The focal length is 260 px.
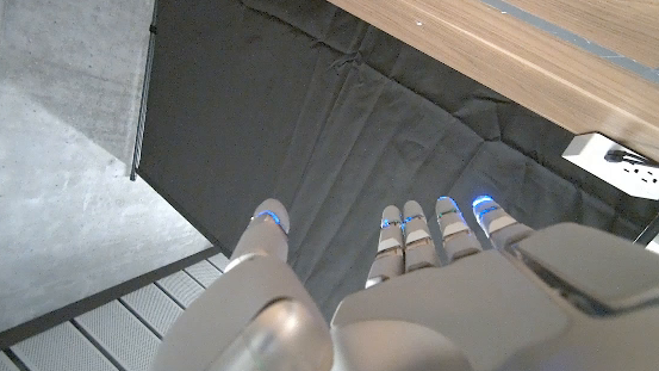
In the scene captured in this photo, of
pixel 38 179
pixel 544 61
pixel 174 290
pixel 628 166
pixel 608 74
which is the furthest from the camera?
pixel 174 290

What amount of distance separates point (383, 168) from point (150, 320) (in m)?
1.471

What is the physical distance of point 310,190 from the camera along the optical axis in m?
0.843

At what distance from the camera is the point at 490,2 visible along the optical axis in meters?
0.319

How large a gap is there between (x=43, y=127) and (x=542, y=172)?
147.5 centimetres

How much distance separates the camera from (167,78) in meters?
1.075

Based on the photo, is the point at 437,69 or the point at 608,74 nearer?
the point at 608,74

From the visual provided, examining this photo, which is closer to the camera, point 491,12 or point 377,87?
point 491,12

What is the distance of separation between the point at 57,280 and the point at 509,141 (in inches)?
70.35

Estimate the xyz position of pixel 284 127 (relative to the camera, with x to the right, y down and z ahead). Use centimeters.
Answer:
(-13.8, -16.7, 86.0)

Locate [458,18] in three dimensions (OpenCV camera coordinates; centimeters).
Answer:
(19.3, -22.7, 39.1)

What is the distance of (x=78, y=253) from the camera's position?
1.253 metres

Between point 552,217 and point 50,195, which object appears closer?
point 552,217

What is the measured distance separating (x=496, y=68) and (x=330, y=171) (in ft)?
1.572

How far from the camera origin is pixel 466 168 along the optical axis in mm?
637

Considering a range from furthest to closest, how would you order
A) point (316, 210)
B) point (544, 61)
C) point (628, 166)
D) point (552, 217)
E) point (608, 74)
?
point (316, 210) → point (552, 217) → point (628, 166) → point (544, 61) → point (608, 74)

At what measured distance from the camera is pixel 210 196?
1.042m

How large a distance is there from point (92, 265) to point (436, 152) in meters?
1.613

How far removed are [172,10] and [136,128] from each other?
48.0 centimetres

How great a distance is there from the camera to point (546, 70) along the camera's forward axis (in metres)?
0.371

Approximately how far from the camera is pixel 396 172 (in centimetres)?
71.9

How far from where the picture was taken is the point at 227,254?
3.372 feet

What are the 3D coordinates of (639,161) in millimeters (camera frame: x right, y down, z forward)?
(512, -36, 397)
